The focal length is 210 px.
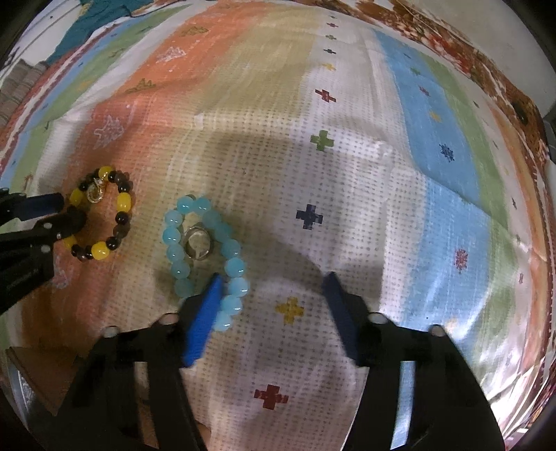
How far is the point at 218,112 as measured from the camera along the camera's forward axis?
0.143m

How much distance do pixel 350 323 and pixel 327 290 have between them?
3.1cm

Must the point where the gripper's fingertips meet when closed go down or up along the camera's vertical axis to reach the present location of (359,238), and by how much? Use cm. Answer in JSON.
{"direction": "up", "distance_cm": 2.9}

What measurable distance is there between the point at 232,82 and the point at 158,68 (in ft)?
0.349

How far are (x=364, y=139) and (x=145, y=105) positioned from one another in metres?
0.186

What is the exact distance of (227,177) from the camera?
132 millimetres

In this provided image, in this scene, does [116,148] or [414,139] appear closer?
[116,148]

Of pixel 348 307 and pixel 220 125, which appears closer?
pixel 348 307

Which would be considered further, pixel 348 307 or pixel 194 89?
pixel 194 89

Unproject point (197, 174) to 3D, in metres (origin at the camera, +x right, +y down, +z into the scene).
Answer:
(-0.053, -0.035, 0.132)

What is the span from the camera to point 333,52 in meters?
0.189

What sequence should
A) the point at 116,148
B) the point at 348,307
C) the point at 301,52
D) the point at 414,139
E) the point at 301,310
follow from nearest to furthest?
the point at 348,307 → the point at 301,310 → the point at 116,148 → the point at 414,139 → the point at 301,52

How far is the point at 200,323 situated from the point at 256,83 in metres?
0.186

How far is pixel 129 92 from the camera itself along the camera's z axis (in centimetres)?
14.9

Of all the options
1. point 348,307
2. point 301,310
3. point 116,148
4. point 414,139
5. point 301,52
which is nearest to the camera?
point 348,307

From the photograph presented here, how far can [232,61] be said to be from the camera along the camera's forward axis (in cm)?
16.9

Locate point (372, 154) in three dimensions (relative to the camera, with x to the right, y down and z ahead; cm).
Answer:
(6.9, -5.3, 13.9)

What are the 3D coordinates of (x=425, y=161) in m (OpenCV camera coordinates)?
(0.132, -0.058, 0.151)

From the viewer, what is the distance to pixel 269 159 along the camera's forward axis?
5.37 inches

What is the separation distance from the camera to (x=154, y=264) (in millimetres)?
114

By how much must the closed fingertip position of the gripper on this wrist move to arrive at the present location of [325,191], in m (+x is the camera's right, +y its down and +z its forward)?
(0.029, -0.059, 0.003)

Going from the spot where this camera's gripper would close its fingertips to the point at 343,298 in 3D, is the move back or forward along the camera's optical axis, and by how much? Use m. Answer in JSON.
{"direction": "back", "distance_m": 0.040}

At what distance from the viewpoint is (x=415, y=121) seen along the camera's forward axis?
166 millimetres

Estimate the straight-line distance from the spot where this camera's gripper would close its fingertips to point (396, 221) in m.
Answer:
0.090

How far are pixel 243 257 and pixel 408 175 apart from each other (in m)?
0.132

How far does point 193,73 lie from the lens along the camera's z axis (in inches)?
6.34

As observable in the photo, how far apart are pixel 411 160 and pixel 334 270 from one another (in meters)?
0.114
